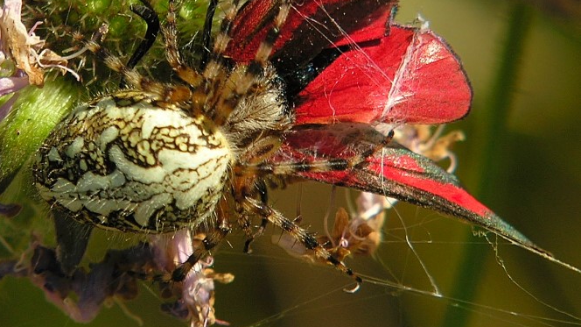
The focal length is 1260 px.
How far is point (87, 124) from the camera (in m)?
0.07
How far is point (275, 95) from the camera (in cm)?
7.0
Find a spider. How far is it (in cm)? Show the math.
Location: (178, 142)
Edges: (57, 221), (280, 79)
Size in the image = sqrt((280 - 57)**2 + (221 - 79)**2) = 264 px
Physical size ~ 1.4 cm
Depth = focal length * physical size / size in the image = 1260 * 1.4 / 264 = 6.7 cm
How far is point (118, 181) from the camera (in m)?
0.06
